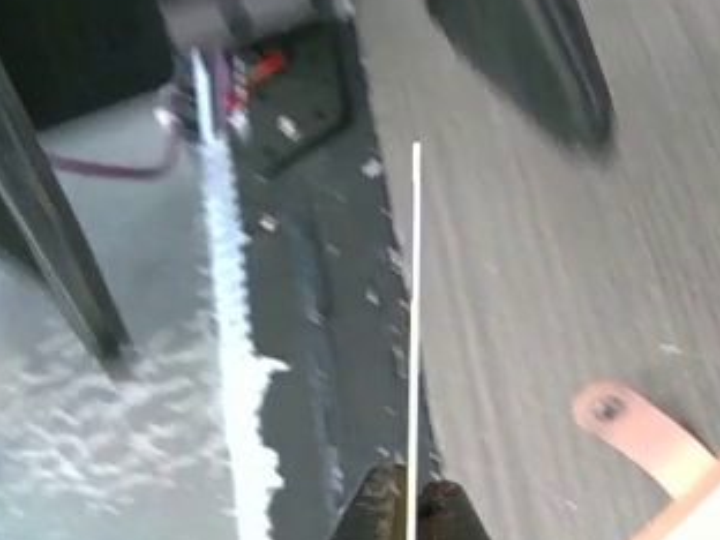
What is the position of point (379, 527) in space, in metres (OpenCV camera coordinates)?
(0.002, 0.031, 0.117)

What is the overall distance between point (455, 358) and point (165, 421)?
0.666 feet

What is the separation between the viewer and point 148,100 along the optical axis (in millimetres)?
227

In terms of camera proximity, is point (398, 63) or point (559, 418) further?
point (398, 63)

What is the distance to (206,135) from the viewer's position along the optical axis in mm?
624

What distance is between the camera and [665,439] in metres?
0.35

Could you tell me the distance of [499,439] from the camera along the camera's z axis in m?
0.41

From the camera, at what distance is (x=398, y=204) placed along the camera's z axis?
0.50 meters

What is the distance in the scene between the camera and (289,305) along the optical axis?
52.6 cm

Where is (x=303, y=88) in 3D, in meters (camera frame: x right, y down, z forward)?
(-0.030, -0.098, 0.569)

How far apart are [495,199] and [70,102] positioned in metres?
0.27

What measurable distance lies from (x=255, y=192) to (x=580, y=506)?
280 mm

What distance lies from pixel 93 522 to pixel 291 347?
7.07 inches

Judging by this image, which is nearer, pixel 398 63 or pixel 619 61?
pixel 619 61

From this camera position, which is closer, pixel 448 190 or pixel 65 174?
pixel 448 190

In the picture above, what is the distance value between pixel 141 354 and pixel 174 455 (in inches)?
3.04

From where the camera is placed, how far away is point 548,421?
0.40 meters

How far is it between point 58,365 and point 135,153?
0.15 metres

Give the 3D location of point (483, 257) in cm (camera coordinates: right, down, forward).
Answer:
(5.6, -0.5, 45.0)

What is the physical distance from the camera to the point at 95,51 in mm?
216

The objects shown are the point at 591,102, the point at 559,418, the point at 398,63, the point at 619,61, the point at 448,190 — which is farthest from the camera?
the point at 398,63

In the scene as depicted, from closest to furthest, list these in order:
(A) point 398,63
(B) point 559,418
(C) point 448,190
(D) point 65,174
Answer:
1. (B) point 559,418
2. (C) point 448,190
3. (A) point 398,63
4. (D) point 65,174

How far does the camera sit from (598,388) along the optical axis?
35.1 centimetres
